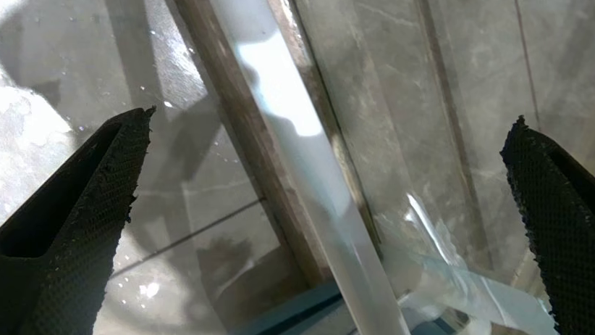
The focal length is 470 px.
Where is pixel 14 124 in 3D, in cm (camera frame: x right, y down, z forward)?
(-14.6, -2.2, 23.4)

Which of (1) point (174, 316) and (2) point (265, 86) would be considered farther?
(1) point (174, 316)

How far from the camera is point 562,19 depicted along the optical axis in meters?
0.321

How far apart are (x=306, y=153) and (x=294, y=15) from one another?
0.129 metres

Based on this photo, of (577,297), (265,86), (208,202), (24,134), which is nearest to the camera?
(577,297)

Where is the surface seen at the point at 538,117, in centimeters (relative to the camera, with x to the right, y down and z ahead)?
(16.9, -3.6, 33.5)

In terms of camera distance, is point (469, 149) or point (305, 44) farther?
point (469, 149)

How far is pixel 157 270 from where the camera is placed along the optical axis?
0.911ft

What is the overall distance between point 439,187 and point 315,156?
214mm

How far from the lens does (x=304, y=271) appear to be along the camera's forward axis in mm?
307

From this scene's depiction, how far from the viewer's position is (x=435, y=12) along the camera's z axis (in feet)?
0.953

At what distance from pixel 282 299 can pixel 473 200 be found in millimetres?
153

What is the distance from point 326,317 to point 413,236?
62mm

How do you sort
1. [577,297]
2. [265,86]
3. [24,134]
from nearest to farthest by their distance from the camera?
[577,297] < [265,86] < [24,134]

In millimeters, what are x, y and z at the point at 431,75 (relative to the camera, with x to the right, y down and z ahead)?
(86, -59, 303)

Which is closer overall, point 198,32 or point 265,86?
point 265,86

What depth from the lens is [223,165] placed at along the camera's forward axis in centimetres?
27.7

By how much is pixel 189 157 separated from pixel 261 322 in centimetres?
10.0

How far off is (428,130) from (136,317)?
0.220m

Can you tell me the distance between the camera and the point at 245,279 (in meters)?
0.298

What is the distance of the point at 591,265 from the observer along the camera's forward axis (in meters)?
0.088

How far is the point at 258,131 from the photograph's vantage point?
0.279 m

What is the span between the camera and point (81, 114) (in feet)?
0.802
